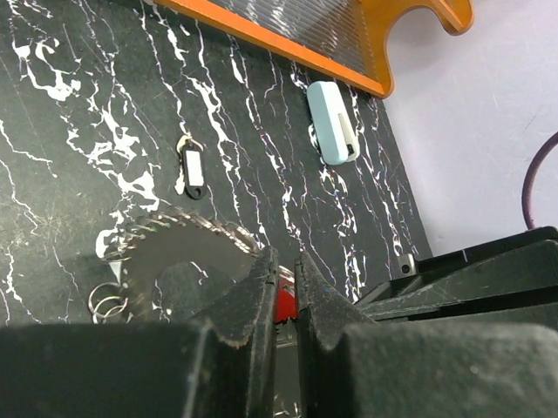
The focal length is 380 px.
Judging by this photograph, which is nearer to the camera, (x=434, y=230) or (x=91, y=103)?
(x=91, y=103)

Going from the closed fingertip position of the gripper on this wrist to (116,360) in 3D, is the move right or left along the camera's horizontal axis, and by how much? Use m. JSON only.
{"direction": "left", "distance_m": 0.017}

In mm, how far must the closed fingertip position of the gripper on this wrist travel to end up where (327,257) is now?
292

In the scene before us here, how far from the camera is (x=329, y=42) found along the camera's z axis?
526 mm

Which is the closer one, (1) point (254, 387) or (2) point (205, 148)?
(1) point (254, 387)

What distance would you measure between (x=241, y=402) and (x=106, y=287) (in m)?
0.23

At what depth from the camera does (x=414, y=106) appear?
2.184 ft

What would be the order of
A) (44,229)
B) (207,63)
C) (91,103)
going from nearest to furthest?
(44,229) < (91,103) < (207,63)

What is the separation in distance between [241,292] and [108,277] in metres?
0.19

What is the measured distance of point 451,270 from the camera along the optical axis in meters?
0.22

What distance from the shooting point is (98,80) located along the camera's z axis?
0.28 meters

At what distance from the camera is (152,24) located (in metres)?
0.33

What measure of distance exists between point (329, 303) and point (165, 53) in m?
0.31

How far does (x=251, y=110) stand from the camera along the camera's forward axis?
1.303 feet

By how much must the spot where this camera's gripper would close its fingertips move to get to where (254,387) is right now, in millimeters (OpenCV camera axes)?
(-7, 7, -94)

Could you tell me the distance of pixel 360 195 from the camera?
0.52 metres

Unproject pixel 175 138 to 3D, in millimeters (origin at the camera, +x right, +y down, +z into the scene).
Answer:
(-86, -59, 319)

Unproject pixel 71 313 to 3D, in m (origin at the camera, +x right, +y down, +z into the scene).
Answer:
(-0.126, 0.064, 0.233)

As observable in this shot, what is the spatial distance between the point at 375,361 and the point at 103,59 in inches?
12.48

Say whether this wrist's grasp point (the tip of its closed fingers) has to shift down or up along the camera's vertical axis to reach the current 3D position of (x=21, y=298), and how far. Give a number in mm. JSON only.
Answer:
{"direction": "down", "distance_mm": 32}

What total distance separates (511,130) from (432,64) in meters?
0.17

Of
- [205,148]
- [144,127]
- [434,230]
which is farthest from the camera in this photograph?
[434,230]

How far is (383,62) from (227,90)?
0.34m

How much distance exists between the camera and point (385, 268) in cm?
52.8

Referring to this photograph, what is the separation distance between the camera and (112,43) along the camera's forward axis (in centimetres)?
29.6

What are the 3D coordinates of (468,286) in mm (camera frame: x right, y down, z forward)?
(95, 39, 183)

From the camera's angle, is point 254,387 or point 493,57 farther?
point 493,57
